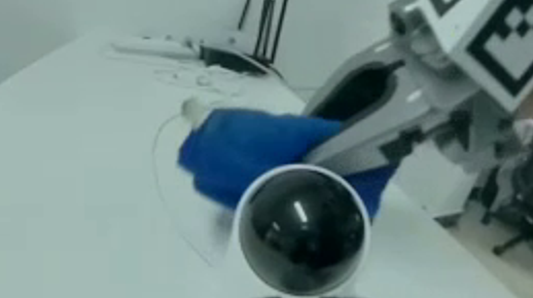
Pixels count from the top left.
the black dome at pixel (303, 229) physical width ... 6.1cm
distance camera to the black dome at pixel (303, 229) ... 13.0cm
